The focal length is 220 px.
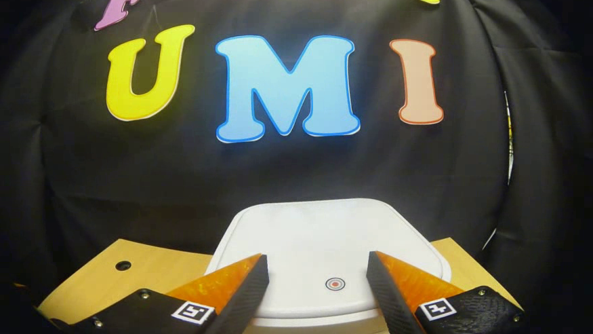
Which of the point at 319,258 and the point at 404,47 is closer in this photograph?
the point at 319,258

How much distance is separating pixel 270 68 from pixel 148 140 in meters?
0.375

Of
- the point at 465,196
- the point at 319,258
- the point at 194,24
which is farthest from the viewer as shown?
the point at 465,196

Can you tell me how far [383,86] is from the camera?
1.611ft

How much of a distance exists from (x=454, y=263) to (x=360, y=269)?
0.533m

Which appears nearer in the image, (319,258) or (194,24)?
(319,258)

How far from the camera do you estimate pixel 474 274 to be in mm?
356

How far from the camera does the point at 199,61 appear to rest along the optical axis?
0.440m

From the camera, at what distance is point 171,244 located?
0.555 metres

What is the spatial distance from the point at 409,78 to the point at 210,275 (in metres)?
0.630

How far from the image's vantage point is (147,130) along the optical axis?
46.0 cm

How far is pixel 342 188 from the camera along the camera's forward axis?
54.2 centimetres

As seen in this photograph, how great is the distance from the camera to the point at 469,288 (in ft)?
1.026

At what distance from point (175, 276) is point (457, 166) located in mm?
914

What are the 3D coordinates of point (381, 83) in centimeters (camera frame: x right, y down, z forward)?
(21.8, -24.9, 48.9)

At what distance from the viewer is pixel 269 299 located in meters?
0.122

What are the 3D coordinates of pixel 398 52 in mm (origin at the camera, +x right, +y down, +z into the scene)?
(275, -364, 469)

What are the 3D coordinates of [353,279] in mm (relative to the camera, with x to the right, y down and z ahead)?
(41, 97, 138)

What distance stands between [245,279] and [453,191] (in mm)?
713

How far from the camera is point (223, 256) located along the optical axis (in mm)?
174

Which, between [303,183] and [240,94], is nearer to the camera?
[240,94]

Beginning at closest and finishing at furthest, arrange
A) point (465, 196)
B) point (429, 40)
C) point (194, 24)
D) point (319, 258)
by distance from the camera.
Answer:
point (319, 258), point (194, 24), point (429, 40), point (465, 196)

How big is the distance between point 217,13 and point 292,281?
2.171ft
